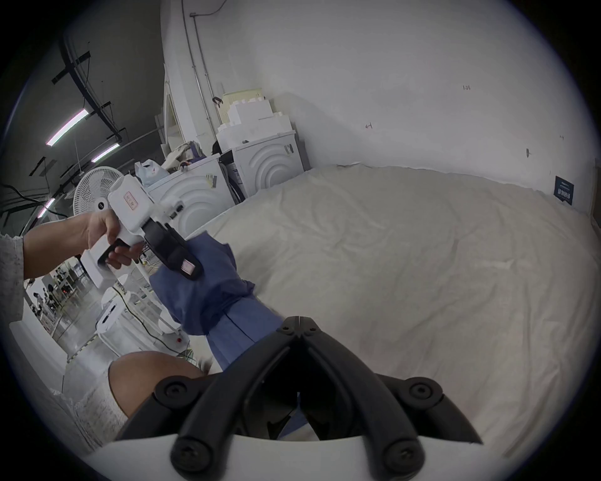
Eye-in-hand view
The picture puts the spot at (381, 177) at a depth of 726 mm.
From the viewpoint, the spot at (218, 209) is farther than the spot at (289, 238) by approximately 542 mm.
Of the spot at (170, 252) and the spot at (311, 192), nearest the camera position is the spot at (170, 252).
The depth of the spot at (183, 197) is 869 mm.
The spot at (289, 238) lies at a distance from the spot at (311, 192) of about 354 mm.
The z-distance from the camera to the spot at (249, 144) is 1042 mm.
